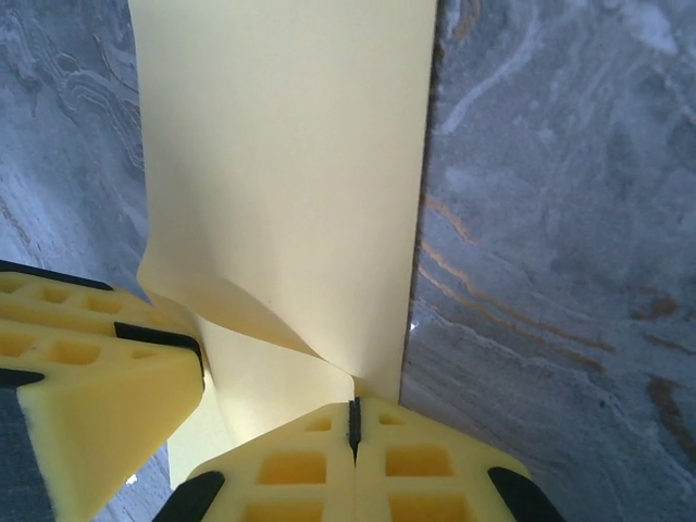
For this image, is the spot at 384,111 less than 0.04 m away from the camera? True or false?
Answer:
false
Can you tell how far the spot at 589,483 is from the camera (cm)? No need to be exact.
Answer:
7 cm
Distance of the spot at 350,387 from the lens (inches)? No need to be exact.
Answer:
4 in
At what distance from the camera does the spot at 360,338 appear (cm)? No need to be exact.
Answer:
9 cm
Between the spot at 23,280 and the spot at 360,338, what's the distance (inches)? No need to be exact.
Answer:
4 in
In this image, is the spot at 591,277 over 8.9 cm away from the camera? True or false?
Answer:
false
